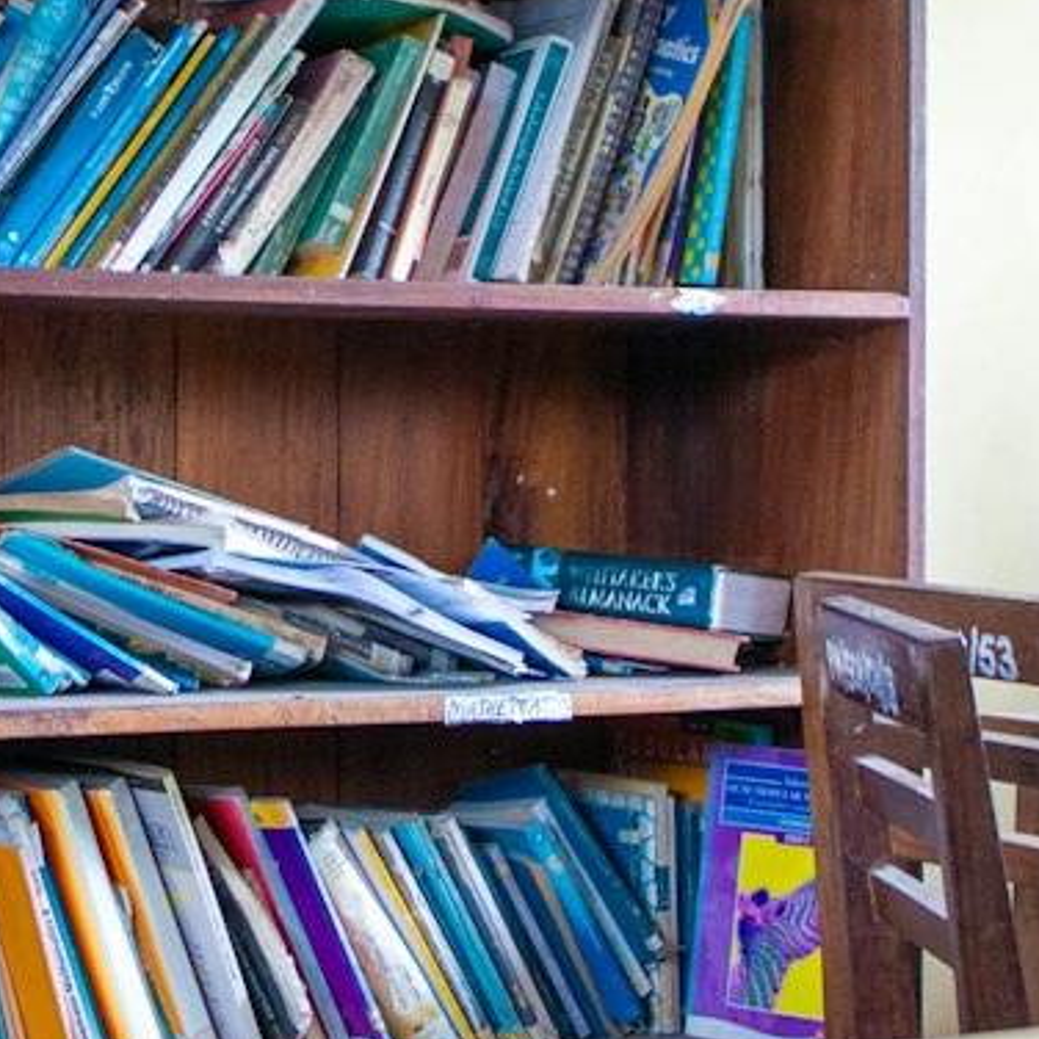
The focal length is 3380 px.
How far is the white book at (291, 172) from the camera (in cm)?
280.5
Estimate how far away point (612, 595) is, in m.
2.979
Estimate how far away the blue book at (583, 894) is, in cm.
301.0
